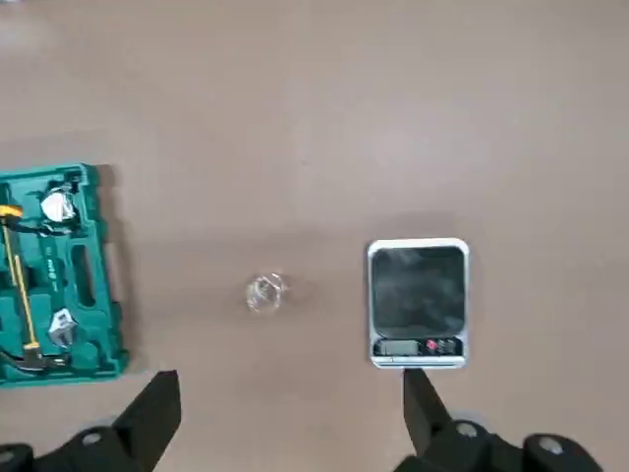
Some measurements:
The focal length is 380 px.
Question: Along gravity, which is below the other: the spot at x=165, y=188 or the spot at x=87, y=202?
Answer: The spot at x=165, y=188

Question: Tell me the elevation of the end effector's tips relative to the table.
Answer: 17.3 inches

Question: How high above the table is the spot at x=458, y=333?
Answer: 0.9 inches

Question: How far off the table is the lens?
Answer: 23.1 inches

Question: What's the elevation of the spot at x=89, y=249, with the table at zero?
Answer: 1.6 inches

